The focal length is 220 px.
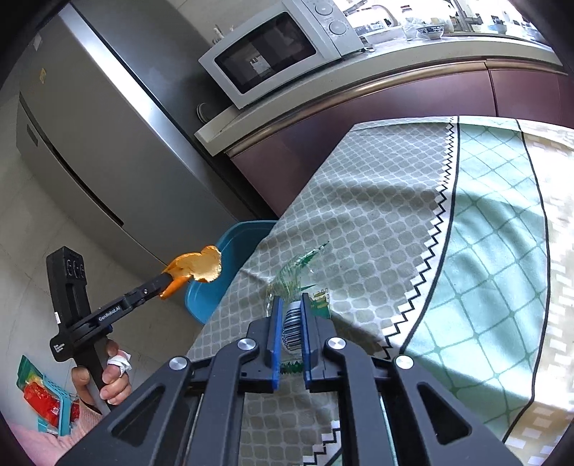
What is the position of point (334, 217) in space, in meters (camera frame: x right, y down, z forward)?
(0.041, -0.027, 0.193)

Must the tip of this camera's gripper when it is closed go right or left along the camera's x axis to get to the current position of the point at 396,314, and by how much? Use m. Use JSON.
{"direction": "right", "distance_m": 0.062}

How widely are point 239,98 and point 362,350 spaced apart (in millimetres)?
756

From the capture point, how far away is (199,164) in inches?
20.42

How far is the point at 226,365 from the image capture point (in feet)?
0.219

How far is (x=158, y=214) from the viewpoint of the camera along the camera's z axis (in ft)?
2.083

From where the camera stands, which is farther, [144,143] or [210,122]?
[210,122]

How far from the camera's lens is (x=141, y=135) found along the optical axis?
16.01 inches

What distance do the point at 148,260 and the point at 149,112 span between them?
741 millimetres

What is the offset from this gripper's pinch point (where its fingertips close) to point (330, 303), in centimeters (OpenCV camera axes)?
(2.6, 0.0, 0.9)

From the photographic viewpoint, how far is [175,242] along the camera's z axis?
2.446 ft

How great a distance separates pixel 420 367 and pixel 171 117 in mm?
659

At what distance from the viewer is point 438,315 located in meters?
0.098

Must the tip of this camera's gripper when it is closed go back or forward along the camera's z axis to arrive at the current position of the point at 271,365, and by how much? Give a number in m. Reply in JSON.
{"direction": "back", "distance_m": 0.056}

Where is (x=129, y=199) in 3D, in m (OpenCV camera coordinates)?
(-0.539, -0.165, 0.593)

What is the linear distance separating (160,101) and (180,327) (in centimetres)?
136.4

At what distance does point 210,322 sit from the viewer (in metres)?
0.198

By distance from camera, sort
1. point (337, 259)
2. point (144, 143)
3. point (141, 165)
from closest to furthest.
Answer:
point (337, 259) < point (144, 143) < point (141, 165)

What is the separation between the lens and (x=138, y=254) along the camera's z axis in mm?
892

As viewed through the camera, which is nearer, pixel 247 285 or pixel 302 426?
pixel 302 426

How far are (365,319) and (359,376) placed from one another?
0.062 meters

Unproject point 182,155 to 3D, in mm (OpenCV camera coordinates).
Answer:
(-266, -232, 472)

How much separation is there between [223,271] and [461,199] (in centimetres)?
39.5

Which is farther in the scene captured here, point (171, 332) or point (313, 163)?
point (171, 332)

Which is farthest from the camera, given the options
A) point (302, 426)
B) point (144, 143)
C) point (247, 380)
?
point (144, 143)

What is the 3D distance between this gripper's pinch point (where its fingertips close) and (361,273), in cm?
5.6

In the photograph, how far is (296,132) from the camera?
46.5 centimetres
